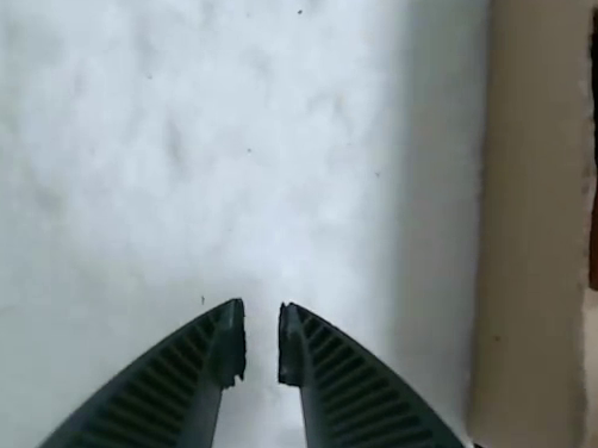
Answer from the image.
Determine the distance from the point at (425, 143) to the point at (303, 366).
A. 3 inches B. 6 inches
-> A
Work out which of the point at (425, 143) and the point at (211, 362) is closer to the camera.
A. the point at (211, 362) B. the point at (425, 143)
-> A
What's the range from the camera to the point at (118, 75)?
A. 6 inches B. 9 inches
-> A
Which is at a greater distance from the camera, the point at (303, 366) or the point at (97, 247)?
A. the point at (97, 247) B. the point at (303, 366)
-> A
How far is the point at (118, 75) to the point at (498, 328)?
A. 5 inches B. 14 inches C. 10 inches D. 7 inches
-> A
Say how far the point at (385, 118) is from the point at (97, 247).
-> 3 inches.
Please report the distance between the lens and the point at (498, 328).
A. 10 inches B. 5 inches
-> B
